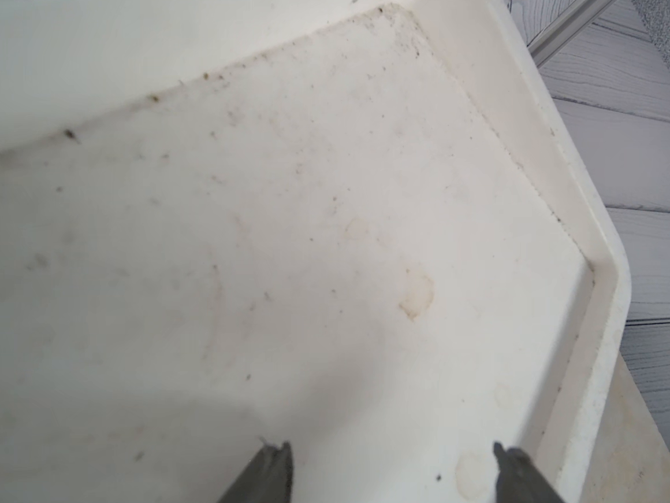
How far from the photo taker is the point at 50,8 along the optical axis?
0.082 metres

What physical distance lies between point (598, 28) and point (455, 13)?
0.516 meters

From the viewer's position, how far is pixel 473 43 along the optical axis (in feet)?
0.536

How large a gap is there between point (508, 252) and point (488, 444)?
7.4cm

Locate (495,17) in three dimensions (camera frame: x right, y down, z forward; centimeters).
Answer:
(6.9, -9.3, 15.5)

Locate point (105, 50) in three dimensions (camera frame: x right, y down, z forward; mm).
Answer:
(-53, -44, 96)

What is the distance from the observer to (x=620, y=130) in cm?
52.2

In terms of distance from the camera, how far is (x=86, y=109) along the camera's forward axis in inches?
4.09

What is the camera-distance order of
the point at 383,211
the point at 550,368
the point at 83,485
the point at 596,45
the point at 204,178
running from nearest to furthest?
the point at 83,485
the point at 204,178
the point at 383,211
the point at 550,368
the point at 596,45

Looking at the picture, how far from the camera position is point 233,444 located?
0.106 meters

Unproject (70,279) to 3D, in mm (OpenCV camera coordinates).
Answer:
(-61, 6, 98)

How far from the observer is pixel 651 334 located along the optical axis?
0.568m

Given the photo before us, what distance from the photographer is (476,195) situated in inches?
6.48

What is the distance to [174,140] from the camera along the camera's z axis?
11.4 cm

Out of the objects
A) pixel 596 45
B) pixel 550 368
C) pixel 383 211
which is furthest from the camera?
pixel 596 45

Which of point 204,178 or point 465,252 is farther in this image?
point 465,252

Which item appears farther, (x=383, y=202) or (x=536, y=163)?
(x=536, y=163)

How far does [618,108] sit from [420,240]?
563mm

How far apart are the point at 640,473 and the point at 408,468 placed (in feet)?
1.969

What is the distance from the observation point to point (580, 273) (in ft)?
0.612

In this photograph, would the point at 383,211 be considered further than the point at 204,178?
Yes

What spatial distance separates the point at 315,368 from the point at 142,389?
4.5 cm

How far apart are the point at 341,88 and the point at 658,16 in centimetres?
57.5
